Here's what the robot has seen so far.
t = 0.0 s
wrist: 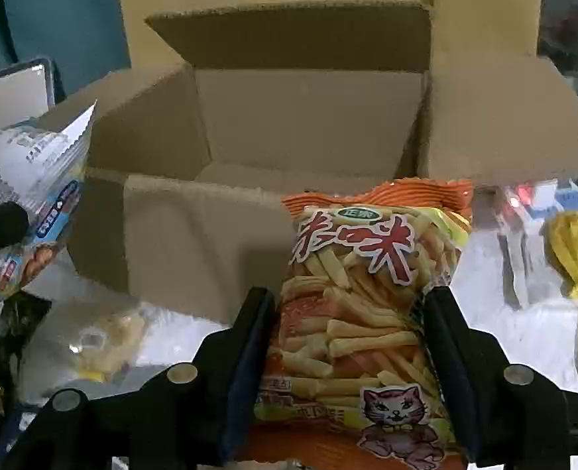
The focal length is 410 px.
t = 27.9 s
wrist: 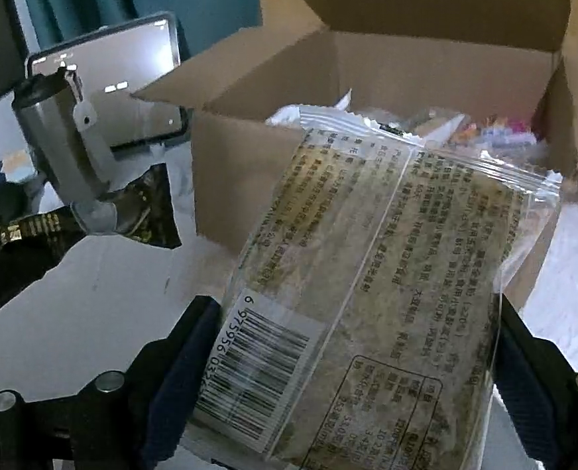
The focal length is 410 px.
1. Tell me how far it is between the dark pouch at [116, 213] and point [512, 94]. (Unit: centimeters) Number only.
39.1
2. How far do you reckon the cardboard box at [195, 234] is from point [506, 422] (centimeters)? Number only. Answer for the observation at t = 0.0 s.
20.1
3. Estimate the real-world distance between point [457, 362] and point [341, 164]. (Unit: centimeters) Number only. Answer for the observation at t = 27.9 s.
7.1
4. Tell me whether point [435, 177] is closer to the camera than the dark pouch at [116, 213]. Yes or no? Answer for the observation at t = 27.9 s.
Yes
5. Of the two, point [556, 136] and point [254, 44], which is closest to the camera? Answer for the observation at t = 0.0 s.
point [556, 136]
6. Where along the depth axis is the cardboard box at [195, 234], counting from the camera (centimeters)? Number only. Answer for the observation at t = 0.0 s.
23.7
